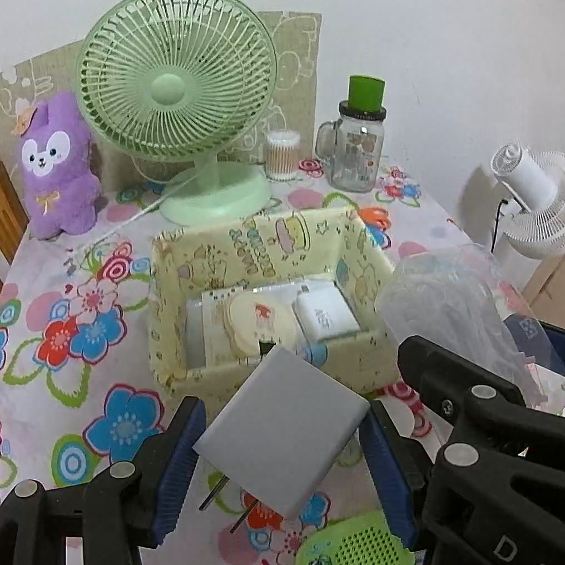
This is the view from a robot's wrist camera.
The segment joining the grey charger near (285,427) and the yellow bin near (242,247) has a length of 25 cm.
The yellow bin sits 33 cm from the camera.
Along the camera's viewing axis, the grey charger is 10 cm out.
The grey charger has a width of 4 cm.
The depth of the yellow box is 34 cm.
